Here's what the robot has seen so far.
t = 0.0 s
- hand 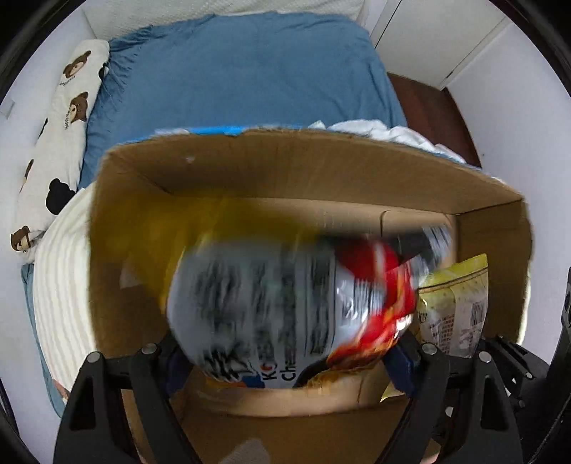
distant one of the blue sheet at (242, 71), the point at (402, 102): The point at (402, 102).
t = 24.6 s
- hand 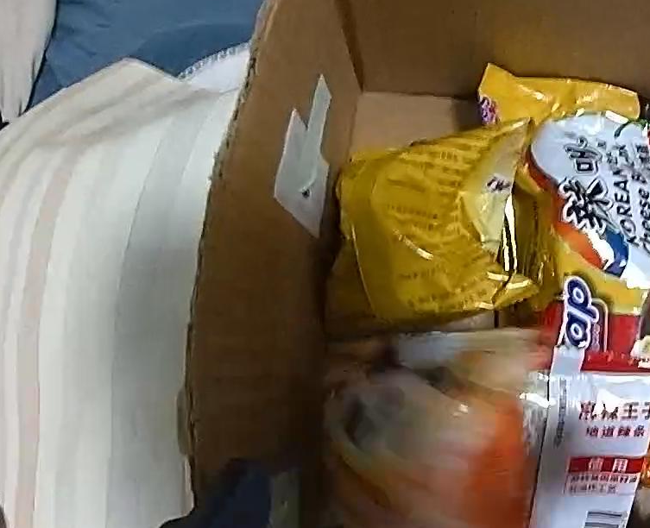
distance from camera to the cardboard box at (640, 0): 13.0cm.
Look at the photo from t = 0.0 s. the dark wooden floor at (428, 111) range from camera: 108.3cm.
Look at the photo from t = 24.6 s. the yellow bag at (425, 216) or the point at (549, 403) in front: The point at (549, 403).
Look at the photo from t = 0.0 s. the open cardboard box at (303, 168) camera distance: 11.2cm.
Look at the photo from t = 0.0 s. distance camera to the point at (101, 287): 9.4cm.
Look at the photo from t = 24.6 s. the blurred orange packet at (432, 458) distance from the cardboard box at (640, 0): 15.8cm.
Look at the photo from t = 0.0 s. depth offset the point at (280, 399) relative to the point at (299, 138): 8.5cm.
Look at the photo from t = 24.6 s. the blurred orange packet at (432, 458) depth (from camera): 14.8cm.
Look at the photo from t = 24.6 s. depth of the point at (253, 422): 13.8cm.
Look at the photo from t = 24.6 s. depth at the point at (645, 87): 16.7cm.
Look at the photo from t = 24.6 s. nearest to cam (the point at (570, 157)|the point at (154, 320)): The point at (570, 157).
